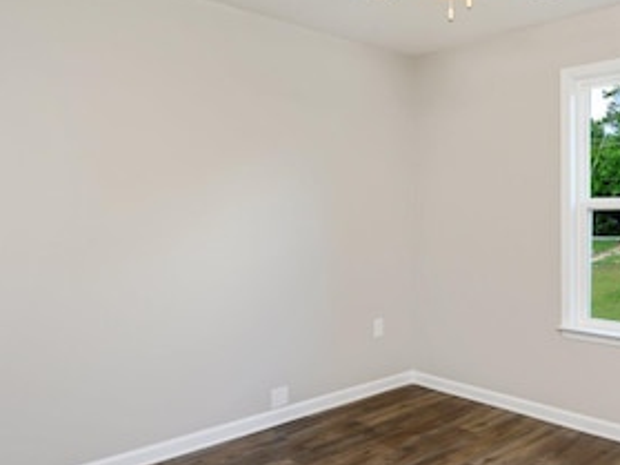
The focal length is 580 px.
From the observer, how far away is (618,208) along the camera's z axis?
10.3ft

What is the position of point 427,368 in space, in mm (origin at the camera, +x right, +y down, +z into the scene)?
(898, 1002, 4213)

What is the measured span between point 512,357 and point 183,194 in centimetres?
223

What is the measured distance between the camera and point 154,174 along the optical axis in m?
3.21

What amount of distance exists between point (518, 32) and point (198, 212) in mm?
2236

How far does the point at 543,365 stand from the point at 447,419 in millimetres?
680

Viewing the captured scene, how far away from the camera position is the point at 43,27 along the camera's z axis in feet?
9.51

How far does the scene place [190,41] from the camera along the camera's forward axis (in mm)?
3300

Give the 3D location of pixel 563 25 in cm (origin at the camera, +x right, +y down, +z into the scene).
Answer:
(152, -124, 325)

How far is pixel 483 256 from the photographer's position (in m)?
3.79

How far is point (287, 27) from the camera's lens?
3.65 m

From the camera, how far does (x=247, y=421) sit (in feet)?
11.5

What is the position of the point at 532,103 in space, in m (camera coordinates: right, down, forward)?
(1.41, -0.81, 3.45)

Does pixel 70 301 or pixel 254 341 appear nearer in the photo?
pixel 70 301

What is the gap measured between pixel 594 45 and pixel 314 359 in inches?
101

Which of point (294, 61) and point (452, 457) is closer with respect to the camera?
point (452, 457)

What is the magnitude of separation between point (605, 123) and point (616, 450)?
187cm

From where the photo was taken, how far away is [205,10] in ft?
11.0

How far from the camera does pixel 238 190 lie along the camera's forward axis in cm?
349

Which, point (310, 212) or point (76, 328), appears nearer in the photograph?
point (76, 328)

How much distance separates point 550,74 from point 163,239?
7.93 ft
